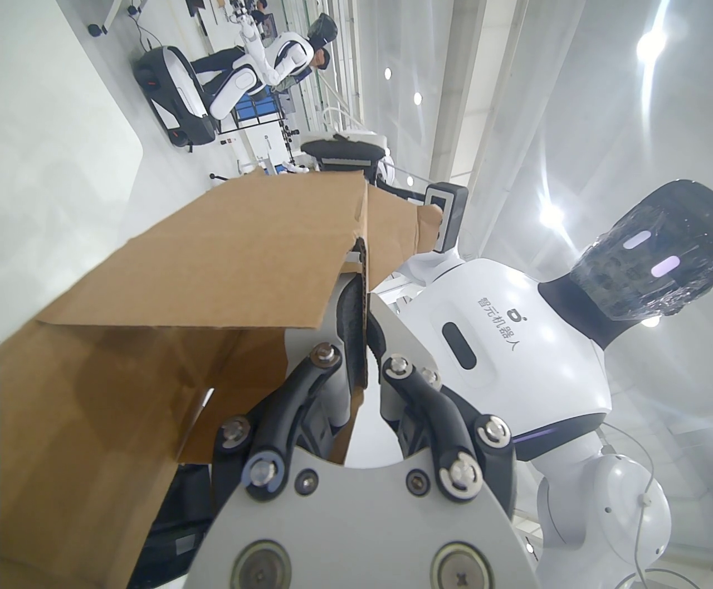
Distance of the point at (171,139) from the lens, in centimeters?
203
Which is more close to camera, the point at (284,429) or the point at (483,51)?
point at (284,429)
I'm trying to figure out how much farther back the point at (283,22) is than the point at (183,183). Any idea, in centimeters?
180
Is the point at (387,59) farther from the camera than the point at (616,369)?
yes
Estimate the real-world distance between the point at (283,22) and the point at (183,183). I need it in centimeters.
386
